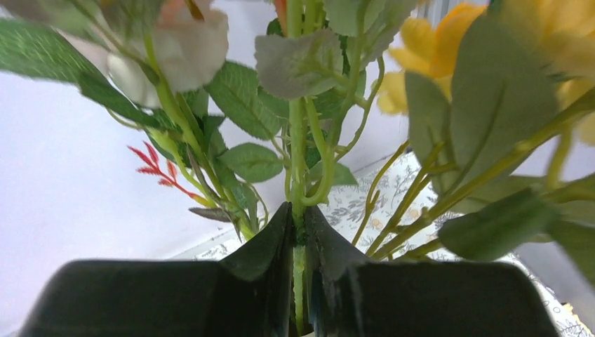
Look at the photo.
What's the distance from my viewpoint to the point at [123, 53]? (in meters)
0.106
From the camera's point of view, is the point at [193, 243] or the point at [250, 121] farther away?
point at [193, 243]
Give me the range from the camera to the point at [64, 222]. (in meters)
0.368
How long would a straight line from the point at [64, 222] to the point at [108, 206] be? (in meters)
0.054
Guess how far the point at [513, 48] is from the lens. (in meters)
0.084
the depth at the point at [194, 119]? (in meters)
0.139
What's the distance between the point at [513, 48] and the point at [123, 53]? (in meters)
0.124
